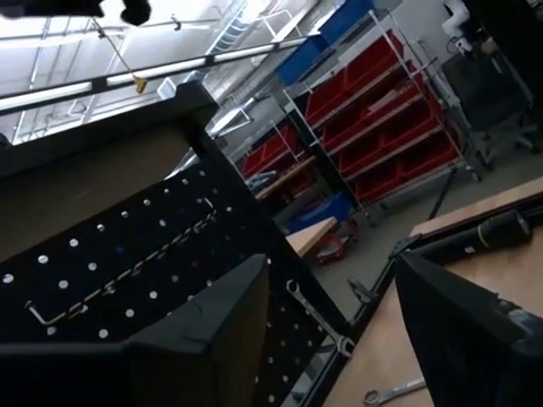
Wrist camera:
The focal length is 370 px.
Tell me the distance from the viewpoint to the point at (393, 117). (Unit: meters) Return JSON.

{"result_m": 3.33}

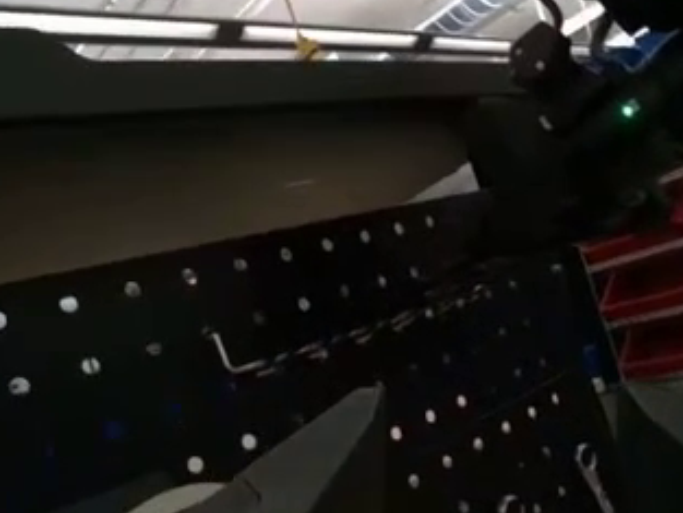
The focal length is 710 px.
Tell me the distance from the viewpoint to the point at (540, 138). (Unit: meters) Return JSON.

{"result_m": 0.36}

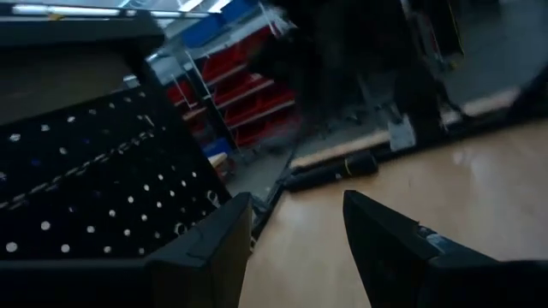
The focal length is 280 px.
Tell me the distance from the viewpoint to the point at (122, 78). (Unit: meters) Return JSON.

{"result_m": 0.45}

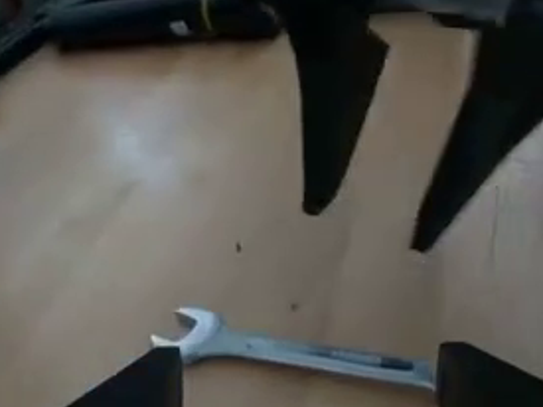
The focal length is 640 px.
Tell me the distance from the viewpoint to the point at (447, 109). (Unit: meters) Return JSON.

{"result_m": 0.39}

